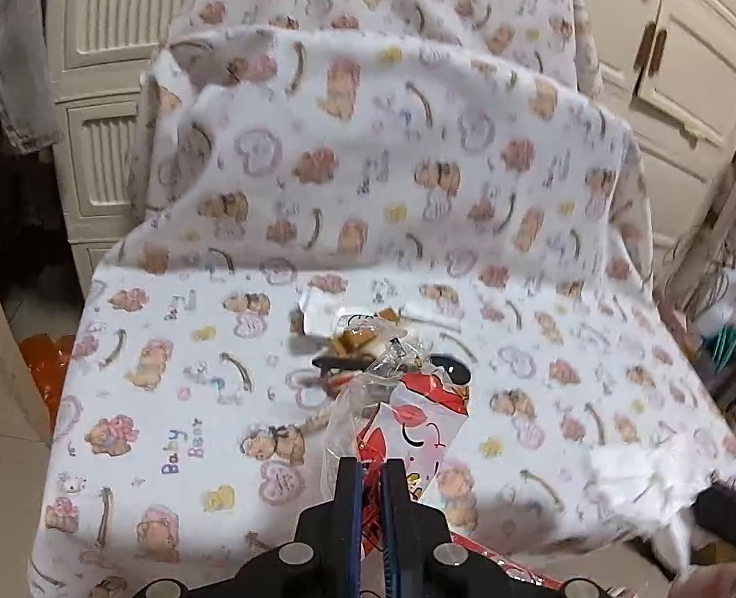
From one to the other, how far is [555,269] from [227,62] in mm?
362

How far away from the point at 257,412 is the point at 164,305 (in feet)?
0.427

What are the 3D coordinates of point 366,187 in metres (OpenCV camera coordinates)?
(-0.001, -0.089, 0.330)

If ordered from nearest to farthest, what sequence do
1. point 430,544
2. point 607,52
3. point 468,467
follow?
point 430,544, point 468,467, point 607,52

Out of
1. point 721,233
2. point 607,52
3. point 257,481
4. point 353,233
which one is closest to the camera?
point 257,481

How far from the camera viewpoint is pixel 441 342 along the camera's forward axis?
329 millimetres

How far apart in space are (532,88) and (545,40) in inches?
9.60

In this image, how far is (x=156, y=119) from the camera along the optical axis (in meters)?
0.315

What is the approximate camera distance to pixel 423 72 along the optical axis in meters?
0.288

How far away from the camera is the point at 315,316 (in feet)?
0.950

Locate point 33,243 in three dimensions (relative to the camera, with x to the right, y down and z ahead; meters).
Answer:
(-0.943, -0.198, 0.935)

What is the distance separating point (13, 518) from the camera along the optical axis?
45.9cm

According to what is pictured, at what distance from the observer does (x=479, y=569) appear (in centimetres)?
6.3

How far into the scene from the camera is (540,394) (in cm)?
30.1

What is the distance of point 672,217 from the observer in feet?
2.597

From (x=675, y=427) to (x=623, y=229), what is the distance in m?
0.223

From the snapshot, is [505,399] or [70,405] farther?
[505,399]

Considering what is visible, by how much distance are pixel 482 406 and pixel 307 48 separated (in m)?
0.280

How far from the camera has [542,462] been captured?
24.9 centimetres

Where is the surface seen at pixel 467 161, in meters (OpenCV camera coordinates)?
(0.080, -0.114, 0.330)

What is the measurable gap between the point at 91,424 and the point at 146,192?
9.80 inches

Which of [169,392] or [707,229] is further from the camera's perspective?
[707,229]

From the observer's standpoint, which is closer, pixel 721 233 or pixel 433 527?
pixel 433 527
